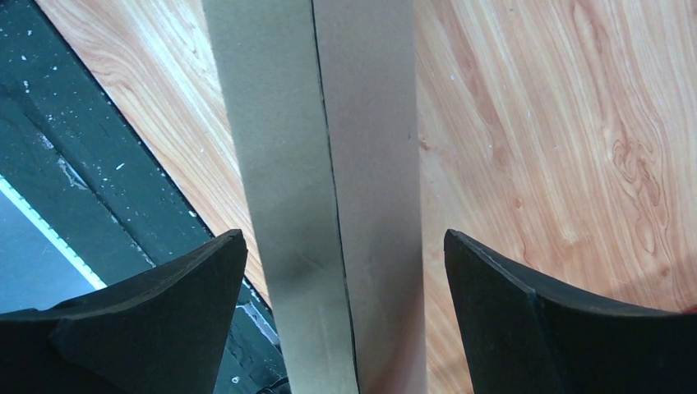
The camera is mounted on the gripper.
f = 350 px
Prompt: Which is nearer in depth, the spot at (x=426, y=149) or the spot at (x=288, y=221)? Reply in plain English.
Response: It looks like the spot at (x=288, y=221) is nearer.

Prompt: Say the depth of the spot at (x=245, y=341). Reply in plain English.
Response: It's about 36.7 centimetres away.

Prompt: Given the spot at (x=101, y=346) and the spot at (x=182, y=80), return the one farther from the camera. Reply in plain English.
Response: The spot at (x=182, y=80) lies farther out.

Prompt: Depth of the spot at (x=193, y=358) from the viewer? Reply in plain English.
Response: Looks like 9.8 centimetres.

